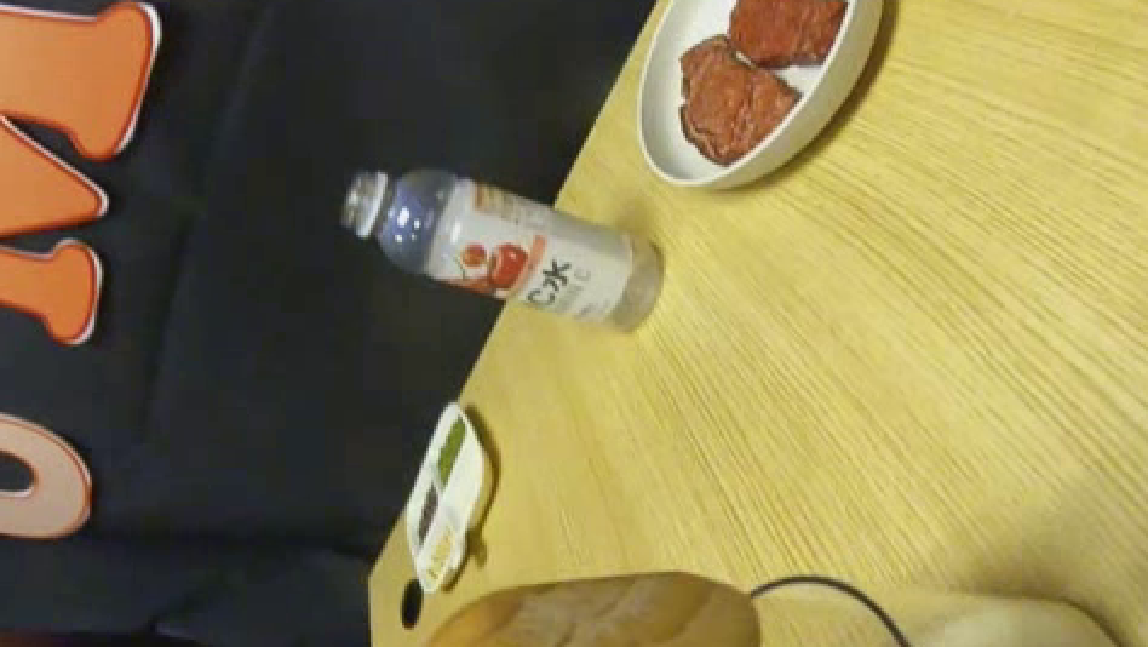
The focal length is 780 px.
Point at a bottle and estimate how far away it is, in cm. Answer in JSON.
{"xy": [463, 231], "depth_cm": 42.2}
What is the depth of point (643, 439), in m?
0.44
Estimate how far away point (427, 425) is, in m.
0.89
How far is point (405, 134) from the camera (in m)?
0.66
